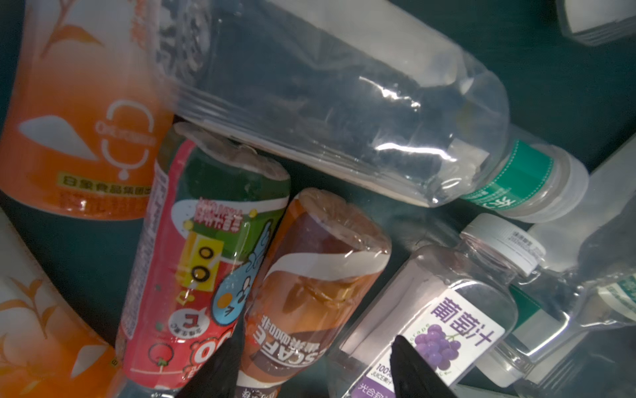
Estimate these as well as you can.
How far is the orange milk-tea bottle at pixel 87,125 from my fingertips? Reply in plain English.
Distance from the fingertips to the orange milk-tea bottle at pixel 87,125: 0.123 meters.

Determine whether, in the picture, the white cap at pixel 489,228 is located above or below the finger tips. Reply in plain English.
In the picture, the white cap at pixel 489,228 is above the finger tips.

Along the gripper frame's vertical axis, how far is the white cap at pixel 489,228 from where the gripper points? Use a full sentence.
Go 0.021 meters up.

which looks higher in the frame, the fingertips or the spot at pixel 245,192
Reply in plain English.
In the frame, the spot at pixel 245,192 appears higher than the fingertips.

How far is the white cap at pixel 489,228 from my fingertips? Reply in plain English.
Distance from the fingertips to the white cap at pixel 489,228: 0.123 meters.

